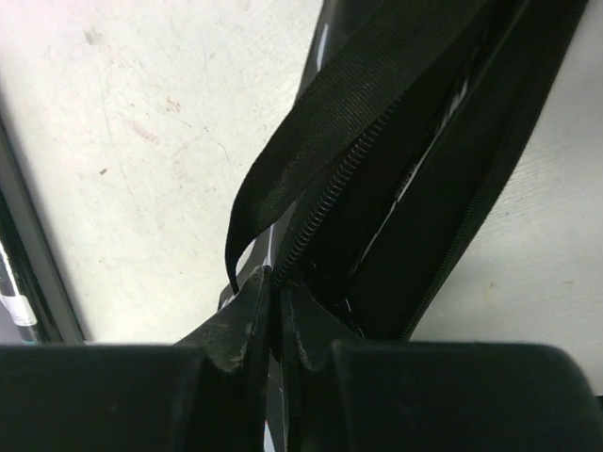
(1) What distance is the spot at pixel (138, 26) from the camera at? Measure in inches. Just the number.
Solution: 12.8
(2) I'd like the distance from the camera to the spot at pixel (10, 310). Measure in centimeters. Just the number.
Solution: 48.2
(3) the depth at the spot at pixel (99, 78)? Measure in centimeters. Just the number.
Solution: 36.4
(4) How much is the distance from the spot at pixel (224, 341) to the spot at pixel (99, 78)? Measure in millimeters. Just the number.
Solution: 367
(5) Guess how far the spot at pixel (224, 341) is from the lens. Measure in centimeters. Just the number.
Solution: 8.0
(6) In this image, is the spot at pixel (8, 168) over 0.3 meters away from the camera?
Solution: Yes
